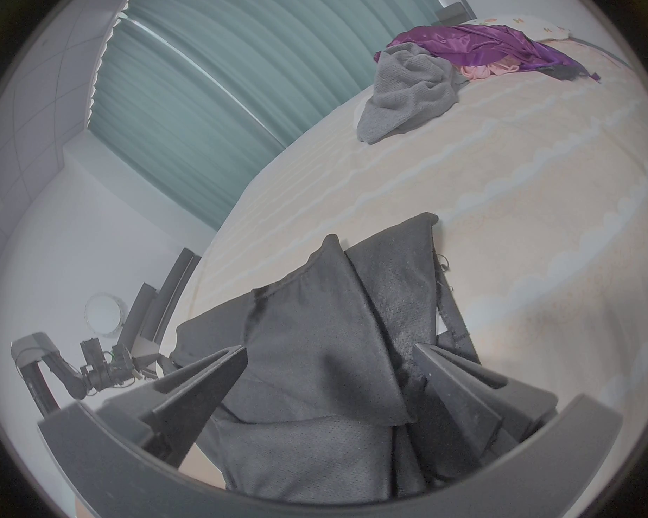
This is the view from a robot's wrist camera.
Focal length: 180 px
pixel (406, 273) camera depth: 4.4 in
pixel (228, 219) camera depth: 35.1 in
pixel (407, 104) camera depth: 7.6 in
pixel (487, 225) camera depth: 3.8 in
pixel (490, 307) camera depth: 3.0 in
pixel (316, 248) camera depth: 8.5 in
